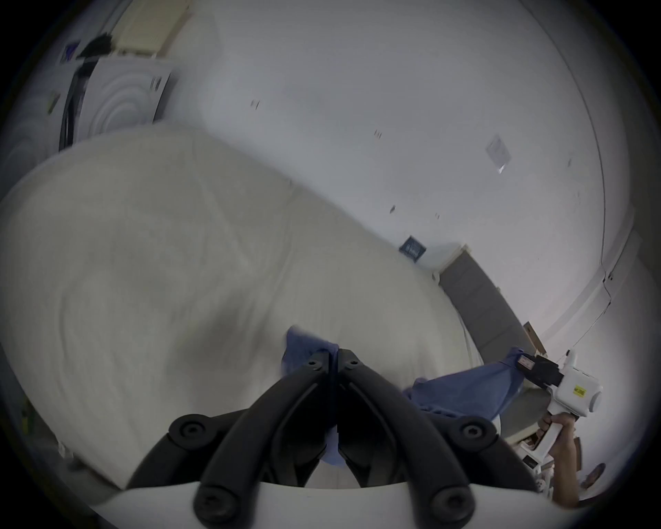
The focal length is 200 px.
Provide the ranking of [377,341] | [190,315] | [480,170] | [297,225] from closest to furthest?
[190,315], [377,341], [297,225], [480,170]

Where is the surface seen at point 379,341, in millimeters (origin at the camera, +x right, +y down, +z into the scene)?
(129, 204, 487)

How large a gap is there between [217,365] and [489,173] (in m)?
1.565

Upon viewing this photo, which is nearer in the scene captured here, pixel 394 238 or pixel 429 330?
pixel 429 330

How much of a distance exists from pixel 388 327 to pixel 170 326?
536mm

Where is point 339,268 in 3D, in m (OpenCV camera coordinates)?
(0.028, 0.009, 0.617)

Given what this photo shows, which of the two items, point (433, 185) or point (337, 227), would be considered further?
point (433, 185)

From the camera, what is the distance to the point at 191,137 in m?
0.636

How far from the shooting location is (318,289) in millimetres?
491

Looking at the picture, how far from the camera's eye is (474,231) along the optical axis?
45.94 inches

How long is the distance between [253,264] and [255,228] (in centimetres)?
13.8

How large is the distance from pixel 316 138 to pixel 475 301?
1.246 meters

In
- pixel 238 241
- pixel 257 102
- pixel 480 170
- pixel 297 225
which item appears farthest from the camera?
pixel 480 170

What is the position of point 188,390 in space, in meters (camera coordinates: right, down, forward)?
(-0.193, 0.170, 0.184)

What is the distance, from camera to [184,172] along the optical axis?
45.6 centimetres

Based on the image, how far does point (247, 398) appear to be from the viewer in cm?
22.8

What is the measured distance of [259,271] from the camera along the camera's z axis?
1.340 ft

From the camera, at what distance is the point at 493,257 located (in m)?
1.292

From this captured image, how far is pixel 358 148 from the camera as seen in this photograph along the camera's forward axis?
2.994 ft

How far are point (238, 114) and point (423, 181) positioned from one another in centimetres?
111.3

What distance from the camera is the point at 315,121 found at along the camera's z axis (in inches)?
32.67

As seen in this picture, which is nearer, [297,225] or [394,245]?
[297,225]

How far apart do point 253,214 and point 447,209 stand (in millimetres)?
1145
